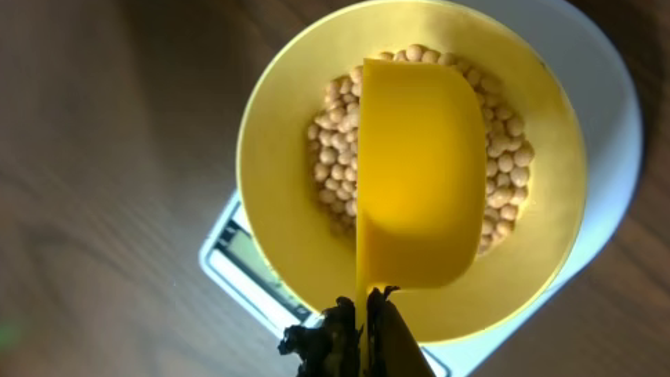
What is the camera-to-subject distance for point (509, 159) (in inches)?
6.79

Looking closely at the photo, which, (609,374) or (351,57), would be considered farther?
(609,374)

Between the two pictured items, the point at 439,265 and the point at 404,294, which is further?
the point at 404,294

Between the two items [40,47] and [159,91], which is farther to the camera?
[40,47]

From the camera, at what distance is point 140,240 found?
0.975ft

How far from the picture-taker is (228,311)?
0.937 ft

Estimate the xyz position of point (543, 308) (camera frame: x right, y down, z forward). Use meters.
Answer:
(0.106, 0.061, 0.224)

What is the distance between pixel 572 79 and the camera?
16.6 centimetres

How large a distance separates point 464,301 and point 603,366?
0.111 metres

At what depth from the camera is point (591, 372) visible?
223 mm

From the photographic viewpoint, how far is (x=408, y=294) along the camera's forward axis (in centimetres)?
18.4

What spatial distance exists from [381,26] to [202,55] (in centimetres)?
13.8

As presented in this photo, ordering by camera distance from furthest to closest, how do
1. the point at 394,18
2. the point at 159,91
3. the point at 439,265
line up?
the point at 159,91, the point at 394,18, the point at 439,265

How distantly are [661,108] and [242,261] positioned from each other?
0.219 m

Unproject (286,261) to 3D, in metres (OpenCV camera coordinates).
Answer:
(-0.019, 0.029, 0.177)

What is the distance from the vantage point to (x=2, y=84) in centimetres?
31.0

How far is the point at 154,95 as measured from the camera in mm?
272

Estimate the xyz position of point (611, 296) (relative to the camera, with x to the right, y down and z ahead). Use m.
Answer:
(0.134, 0.052, 0.213)

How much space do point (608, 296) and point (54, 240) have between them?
0.349 metres

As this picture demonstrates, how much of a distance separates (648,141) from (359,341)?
0.606 ft

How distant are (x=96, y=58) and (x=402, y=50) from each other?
0.680ft

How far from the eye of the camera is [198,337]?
29.7 centimetres

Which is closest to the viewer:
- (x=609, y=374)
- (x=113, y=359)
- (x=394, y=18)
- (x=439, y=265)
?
(x=439, y=265)
